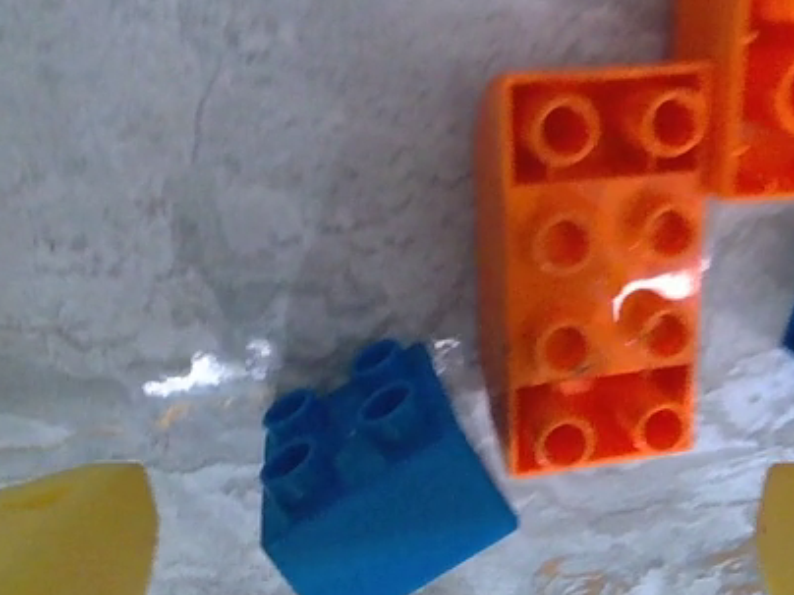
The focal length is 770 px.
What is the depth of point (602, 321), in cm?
11.8
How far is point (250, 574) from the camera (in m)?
0.14
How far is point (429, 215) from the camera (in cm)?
12.9
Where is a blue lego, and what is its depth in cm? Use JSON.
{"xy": [380, 495], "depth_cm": 10.8}
